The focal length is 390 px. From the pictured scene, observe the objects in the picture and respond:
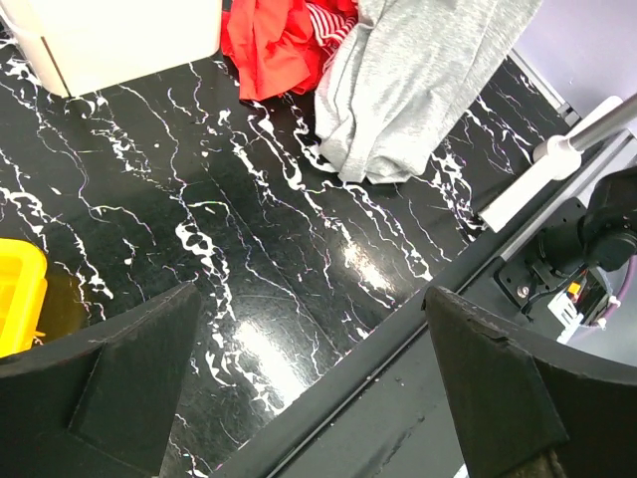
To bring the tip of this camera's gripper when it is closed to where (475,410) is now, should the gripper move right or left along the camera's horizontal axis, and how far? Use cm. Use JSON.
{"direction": "right", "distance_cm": 4.4}

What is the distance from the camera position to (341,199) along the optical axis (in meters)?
0.444

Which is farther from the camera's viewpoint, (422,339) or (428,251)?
(428,251)

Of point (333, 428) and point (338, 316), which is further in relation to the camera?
point (338, 316)

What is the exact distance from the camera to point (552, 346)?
0.290 ft

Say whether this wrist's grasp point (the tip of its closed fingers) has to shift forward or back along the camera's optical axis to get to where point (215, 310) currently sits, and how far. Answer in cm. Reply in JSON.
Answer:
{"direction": "forward", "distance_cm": 21.8}

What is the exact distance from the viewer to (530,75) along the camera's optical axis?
2.011 ft

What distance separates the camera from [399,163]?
427 millimetres

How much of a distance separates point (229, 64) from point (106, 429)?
1.496ft

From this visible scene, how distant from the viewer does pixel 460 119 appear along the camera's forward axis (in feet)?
1.762

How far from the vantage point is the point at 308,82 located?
46.5 cm

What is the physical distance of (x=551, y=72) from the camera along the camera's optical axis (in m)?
0.662

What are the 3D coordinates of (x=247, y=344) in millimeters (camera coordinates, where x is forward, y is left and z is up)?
(366, 69, -96)

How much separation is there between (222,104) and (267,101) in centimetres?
5.3

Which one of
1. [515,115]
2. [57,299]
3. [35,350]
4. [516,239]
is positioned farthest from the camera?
[515,115]

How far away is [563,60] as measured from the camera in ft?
2.107

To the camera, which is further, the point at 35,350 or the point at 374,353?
the point at 374,353

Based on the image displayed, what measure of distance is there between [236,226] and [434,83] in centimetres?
28.7

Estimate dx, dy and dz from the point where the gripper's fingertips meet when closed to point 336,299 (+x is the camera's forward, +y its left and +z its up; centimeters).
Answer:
(25.6, -2.0, -4.0)

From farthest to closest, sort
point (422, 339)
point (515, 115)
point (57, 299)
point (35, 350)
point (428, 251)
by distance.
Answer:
point (515, 115) > point (428, 251) > point (422, 339) > point (57, 299) > point (35, 350)

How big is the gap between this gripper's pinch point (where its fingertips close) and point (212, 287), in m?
0.247

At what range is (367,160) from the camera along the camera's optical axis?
413mm

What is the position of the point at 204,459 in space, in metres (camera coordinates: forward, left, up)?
(0.327, 0.098, -0.185)

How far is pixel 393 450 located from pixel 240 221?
271mm

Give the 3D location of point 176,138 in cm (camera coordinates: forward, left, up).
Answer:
(41.1, 15.2, 11.0)

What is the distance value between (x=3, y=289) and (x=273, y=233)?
0.779 ft

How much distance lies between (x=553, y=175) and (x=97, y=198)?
0.554m
